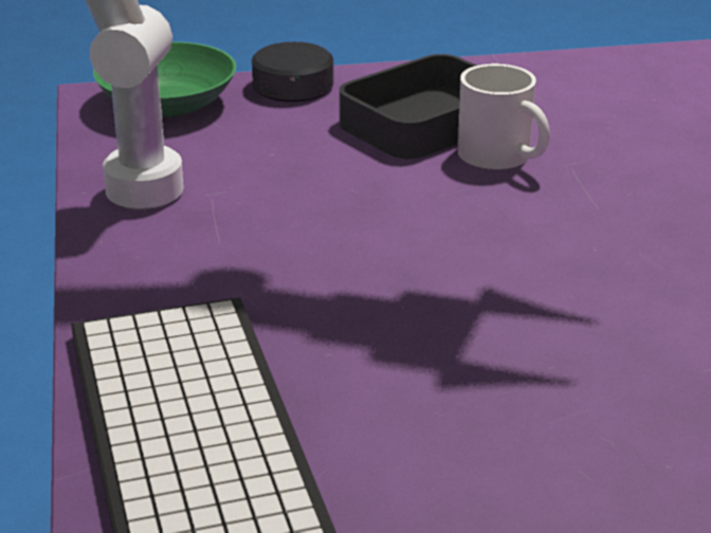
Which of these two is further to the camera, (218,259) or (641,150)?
(641,150)

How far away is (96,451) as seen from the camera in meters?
0.906

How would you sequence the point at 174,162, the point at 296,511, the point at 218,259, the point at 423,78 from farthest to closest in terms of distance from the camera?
1. the point at 423,78
2. the point at 174,162
3. the point at 218,259
4. the point at 296,511

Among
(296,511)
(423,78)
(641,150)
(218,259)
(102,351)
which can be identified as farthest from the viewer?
(423,78)

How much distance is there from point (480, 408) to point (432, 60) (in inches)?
21.50

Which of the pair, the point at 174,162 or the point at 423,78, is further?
the point at 423,78

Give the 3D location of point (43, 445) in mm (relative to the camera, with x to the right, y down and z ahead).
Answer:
(-471, 271, 2075)

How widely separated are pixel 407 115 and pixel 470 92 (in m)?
0.129

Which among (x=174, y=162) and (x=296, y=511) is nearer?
(x=296, y=511)

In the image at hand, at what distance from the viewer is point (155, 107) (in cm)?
117.6

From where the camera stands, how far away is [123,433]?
2.984 feet

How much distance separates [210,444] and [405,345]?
0.634ft

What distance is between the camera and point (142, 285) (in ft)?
3.606

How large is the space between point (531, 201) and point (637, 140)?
17.0 centimetres

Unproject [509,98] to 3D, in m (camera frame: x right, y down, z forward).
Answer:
(0.139, -0.152, 1.236)

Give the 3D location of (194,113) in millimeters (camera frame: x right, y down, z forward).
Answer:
(-162, -153, 1375)

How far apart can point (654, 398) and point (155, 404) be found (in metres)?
0.351

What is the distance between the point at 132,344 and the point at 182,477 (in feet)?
0.526

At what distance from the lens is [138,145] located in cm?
118.4

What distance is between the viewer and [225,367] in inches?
38.31

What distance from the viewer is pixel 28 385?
220.7 centimetres

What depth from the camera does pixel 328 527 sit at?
83.6 centimetres

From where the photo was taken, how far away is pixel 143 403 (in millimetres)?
937
